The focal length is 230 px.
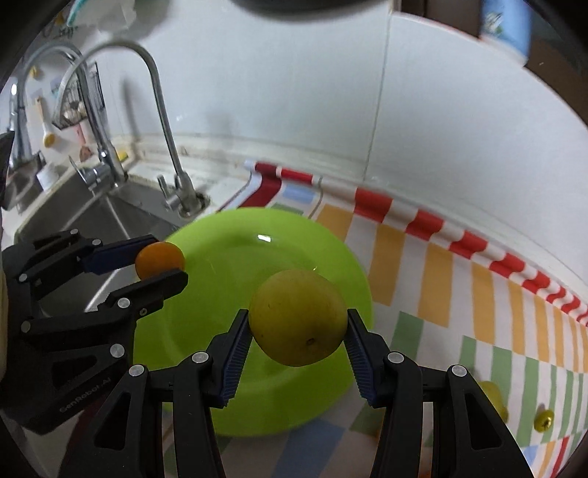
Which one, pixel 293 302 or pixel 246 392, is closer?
pixel 293 302

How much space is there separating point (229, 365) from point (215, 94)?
33.4cm

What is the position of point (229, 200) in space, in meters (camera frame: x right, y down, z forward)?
(-0.093, -0.071, 0.296)

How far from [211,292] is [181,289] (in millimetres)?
66

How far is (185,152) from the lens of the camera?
13.43 inches

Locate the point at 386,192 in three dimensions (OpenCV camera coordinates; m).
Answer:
(0.104, -0.070, 0.243)

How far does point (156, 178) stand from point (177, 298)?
0.291 m

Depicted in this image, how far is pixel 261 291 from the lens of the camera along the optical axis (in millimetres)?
109

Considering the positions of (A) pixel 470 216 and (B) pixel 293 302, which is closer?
(B) pixel 293 302

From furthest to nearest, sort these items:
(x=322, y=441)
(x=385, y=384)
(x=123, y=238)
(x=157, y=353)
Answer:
1. (x=123, y=238)
2. (x=157, y=353)
3. (x=322, y=441)
4. (x=385, y=384)

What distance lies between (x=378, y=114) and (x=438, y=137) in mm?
69

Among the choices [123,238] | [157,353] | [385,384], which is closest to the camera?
[385,384]

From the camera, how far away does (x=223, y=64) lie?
21.0cm

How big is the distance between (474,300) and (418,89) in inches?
9.21

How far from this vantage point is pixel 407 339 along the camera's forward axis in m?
0.175

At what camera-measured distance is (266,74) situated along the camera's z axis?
207 millimetres

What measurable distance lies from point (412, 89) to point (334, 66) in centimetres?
8.3

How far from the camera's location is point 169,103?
0.938 ft

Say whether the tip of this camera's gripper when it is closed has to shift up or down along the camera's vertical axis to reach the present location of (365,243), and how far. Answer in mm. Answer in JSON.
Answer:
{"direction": "up", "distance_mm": 47}

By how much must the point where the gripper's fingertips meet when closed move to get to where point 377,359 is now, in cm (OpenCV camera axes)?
(2.9, 0.4, -5.4)

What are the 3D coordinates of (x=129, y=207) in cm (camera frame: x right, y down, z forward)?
(-30.5, -8.2, 32.3)

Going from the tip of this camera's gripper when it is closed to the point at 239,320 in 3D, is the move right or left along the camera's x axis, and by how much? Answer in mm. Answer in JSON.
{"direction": "left", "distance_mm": 29}

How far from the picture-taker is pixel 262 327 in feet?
0.328

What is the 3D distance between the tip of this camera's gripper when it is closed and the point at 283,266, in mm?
92

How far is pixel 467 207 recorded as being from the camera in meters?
0.213

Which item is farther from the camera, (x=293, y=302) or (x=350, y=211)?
(x=350, y=211)

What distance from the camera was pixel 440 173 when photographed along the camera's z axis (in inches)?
8.17
